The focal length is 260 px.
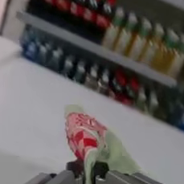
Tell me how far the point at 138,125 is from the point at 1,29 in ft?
3.033

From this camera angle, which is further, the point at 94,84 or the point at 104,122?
the point at 94,84

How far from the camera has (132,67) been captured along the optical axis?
4.459ft

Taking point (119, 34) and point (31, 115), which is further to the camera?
point (119, 34)

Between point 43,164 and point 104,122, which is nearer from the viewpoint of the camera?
point 43,164

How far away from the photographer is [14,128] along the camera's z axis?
0.374 meters

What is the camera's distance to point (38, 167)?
12.92 inches

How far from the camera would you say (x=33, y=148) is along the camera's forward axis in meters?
0.355

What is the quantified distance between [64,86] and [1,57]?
0.492 feet

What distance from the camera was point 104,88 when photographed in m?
1.395

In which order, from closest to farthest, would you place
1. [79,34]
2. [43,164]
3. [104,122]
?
1. [43,164]
2. [104,122]
3. [79,34]

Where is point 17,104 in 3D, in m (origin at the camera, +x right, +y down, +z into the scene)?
(-0.124, 0.021, 0.430)

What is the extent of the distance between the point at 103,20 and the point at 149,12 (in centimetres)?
37.4

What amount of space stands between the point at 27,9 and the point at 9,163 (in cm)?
111.7

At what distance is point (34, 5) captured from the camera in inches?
50.60

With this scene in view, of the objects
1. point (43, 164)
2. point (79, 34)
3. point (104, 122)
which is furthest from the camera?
point (79, 34)

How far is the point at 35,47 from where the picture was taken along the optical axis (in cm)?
137.6

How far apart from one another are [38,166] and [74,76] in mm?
1088

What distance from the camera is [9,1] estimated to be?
3.888 feet

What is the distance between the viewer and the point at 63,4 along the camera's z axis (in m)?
1.260

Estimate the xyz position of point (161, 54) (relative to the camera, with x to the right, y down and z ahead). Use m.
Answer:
(0.343, -0.184, 1.357)

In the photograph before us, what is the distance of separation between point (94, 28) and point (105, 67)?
29.2 centimetres

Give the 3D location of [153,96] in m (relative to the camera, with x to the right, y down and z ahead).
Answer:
(0.332, 0.028, 1.481)
